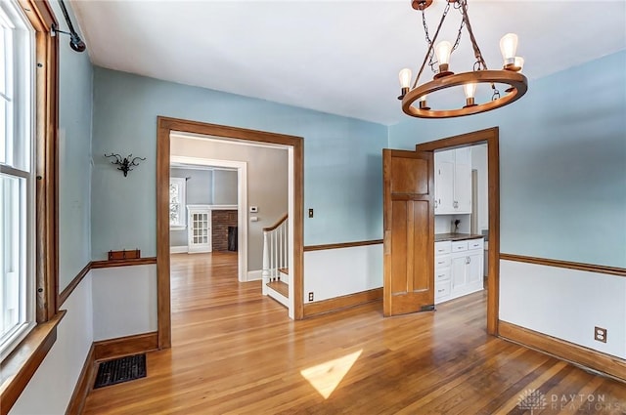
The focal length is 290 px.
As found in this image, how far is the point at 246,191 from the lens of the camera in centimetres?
510

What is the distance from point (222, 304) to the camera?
3.86 m

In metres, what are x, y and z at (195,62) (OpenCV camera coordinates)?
(-0.95, -1.16, 2.33)

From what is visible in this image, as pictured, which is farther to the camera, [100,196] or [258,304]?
[258,304]

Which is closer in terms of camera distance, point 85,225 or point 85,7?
point 85,7

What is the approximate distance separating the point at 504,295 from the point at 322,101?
2.74 m

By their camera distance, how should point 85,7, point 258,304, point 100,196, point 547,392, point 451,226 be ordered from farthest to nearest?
point 451,226, point 258,304, point 100,196, point 547,392, point 85,7

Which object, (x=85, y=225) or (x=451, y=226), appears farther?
(x=451, y=226)

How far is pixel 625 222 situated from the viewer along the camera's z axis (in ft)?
7.10

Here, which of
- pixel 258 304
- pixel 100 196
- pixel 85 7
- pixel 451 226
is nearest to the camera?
pixel 85 7

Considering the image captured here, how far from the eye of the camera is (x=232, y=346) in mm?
2678

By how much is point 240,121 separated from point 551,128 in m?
2.90

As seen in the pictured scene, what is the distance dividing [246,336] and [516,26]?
3303mm

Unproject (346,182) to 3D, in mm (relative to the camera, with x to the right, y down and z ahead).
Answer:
(434, -327, 3730)

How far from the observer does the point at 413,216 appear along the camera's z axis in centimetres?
357

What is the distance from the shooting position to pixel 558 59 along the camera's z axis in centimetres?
230

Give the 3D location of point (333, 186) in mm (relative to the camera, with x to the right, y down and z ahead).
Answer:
(250, -256, 3617)

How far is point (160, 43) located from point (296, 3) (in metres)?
1.07

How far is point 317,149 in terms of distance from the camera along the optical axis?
11.5 ft

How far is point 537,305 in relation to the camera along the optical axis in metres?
2.65

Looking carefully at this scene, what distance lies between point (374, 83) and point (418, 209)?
1646mm

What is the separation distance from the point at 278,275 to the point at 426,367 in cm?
267

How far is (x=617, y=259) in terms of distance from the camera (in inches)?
86.9
